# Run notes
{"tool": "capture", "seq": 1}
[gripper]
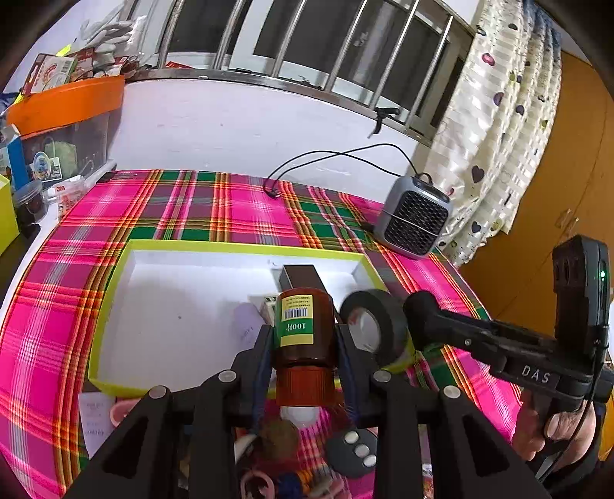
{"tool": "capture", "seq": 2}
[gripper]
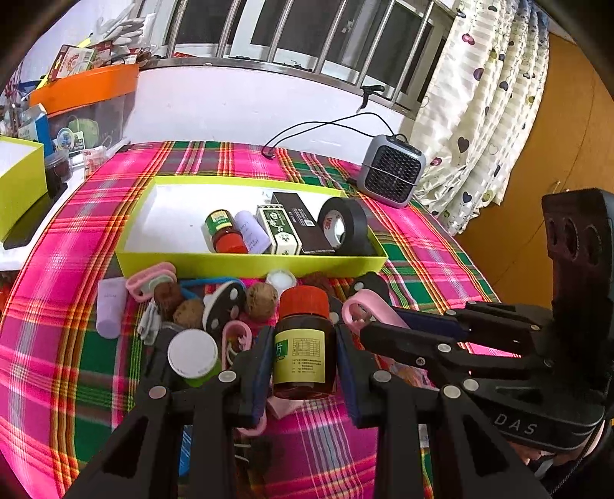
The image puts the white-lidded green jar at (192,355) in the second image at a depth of 0.129 m.
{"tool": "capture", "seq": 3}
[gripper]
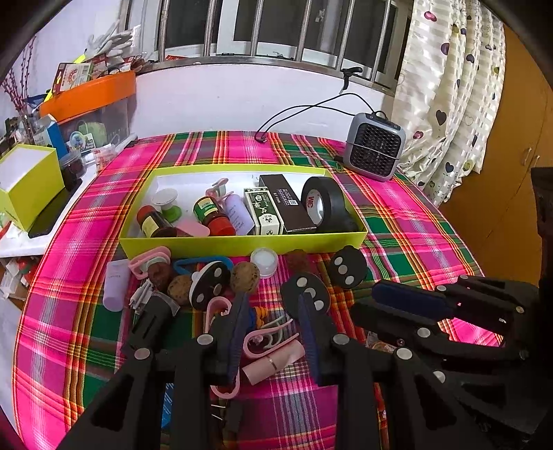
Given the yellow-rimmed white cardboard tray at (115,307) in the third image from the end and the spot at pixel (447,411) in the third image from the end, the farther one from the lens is the yellow-rimmed white cardboard tray at (115,307) in the third image from the end.
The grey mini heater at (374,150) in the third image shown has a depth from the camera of 0.364 m.
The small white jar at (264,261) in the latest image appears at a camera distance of 0.204 m.
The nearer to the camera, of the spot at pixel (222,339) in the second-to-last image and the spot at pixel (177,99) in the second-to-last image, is the spot at pixel (222,339) in the second-to-last image.
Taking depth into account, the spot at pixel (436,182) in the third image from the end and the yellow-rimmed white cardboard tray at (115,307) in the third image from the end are 0.768 m apart.
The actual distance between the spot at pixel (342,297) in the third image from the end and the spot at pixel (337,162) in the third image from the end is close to 0.474 m.
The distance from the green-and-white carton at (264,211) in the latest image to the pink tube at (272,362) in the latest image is 0.151 m.
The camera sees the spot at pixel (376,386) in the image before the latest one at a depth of 0.072 m.
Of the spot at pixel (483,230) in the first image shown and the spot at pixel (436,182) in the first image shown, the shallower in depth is the spot at pixel (436,182) in the first image shown.
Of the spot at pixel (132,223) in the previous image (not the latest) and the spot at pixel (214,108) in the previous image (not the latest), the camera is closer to the spot at pixel (132,223) in the previous image (not the latest).
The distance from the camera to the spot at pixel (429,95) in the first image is 0.566 m.
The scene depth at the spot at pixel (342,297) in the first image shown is 0.272 m.
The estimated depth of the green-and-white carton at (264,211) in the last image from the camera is 0.228 m.
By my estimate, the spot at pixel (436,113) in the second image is 0.531 m from the camera.
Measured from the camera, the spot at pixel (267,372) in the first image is 0.090 m away.
